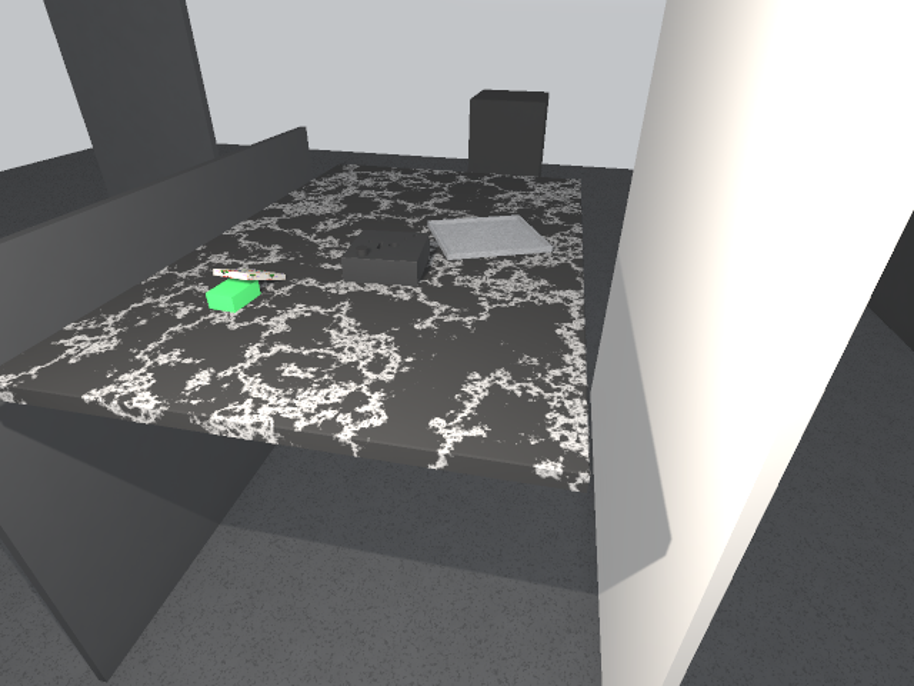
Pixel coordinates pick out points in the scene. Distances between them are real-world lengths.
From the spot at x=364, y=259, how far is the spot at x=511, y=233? approximately 38 cm
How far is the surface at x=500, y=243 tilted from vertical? approximately 87 deg
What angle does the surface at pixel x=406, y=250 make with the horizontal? approximately 0 deg
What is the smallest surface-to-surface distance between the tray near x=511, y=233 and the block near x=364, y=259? approximately 3 cm
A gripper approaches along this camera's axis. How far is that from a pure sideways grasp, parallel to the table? approximately 32 deg
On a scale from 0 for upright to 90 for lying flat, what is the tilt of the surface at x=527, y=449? approximately 90 deg
